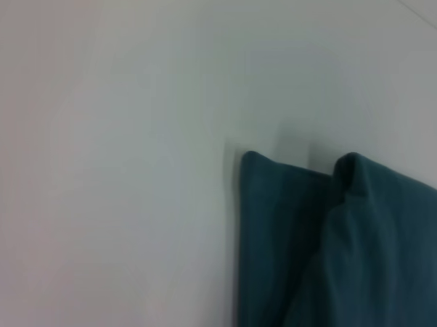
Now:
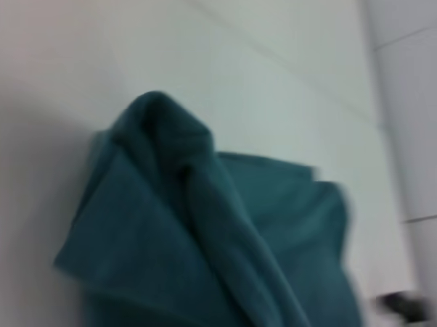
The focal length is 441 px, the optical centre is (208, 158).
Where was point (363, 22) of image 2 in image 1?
out of view
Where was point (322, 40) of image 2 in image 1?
out of view
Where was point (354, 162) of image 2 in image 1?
out of view
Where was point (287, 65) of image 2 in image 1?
out of view
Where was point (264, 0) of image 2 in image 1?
out of view
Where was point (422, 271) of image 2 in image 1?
out of view
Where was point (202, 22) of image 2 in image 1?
out of view
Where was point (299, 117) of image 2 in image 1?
out of view
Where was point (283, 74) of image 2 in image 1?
out of view
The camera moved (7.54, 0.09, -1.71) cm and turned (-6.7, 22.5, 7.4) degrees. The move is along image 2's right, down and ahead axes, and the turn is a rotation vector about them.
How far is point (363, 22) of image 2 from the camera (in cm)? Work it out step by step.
In image 1: out of view, so can't triangulate
Depth: about 98.3 cm
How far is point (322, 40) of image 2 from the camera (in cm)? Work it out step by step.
In image 1: out of view, so can't triangulate
Depth: about 74.3 cm
